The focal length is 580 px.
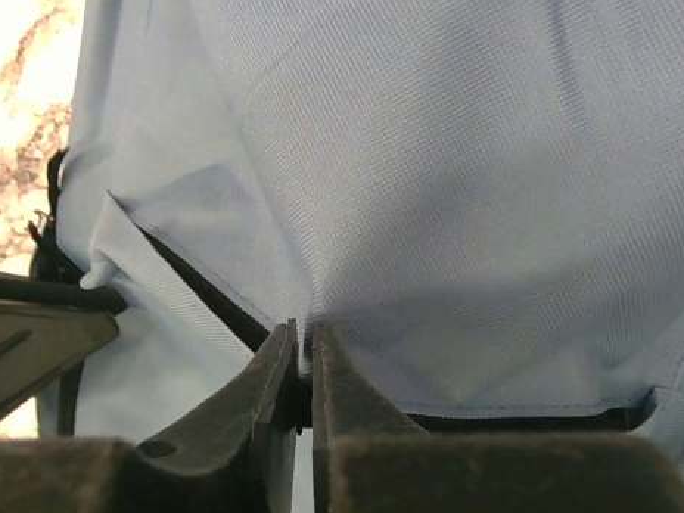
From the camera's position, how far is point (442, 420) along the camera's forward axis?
20.2 centimetres

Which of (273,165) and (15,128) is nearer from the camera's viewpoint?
(273,165)

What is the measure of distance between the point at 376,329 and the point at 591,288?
6.5cm

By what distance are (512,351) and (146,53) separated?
0.188 meters

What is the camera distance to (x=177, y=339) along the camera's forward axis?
10.20 inches

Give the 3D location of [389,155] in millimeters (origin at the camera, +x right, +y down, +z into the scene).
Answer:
(14, -29, 166)

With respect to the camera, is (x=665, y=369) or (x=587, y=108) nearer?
(x=587, y=108)

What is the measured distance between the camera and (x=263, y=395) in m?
0.095

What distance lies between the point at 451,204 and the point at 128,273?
14.7 cm

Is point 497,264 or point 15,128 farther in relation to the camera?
point 15,128

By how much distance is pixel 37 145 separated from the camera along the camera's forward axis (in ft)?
1.265

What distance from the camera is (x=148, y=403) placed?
0.904ft

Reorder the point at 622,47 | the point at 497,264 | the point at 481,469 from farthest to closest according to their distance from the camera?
the point at 497,264, the point at 622,47, the point at 481,469

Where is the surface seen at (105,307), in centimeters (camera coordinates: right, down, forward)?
(-11.3, 2.4, 27.3)

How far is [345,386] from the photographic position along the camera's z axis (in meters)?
0.099

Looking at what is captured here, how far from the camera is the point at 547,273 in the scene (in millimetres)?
170

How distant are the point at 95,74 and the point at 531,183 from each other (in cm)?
19.4

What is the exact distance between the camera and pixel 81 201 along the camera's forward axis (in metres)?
0.263

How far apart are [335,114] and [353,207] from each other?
28 mm

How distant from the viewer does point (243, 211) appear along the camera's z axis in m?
0.224

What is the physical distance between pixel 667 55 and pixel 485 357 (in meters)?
0.101

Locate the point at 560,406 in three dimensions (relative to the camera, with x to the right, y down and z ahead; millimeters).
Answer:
(74, 51, 197)

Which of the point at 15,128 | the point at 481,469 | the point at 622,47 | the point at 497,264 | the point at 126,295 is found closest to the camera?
the point at 481,469
